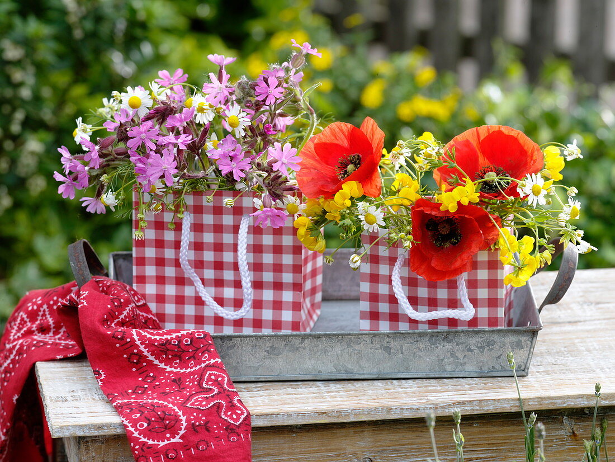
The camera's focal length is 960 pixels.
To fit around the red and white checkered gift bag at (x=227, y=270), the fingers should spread 15 cm.
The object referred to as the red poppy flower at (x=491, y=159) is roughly 8 cm long.
